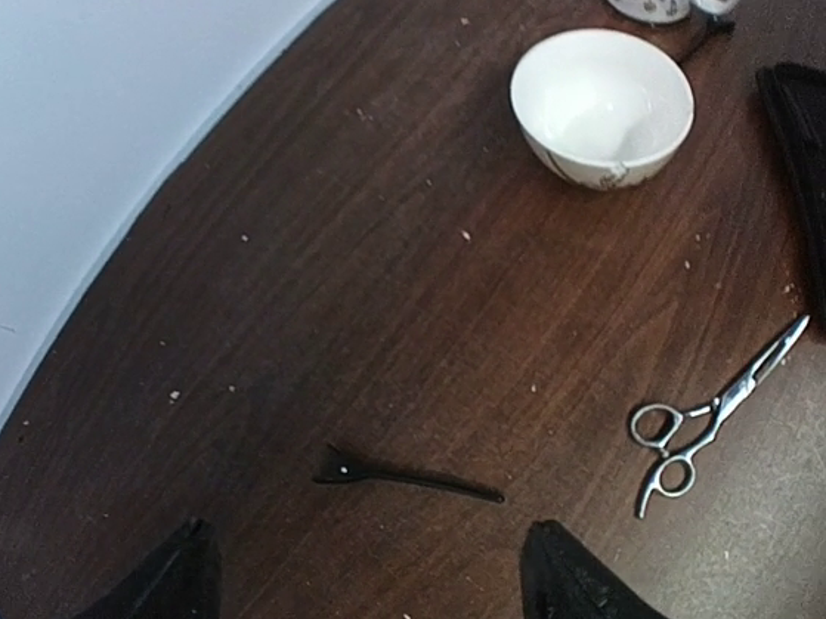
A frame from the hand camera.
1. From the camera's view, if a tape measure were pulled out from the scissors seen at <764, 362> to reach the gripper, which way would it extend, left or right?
Left.
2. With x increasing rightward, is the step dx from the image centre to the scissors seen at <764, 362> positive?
Yes.
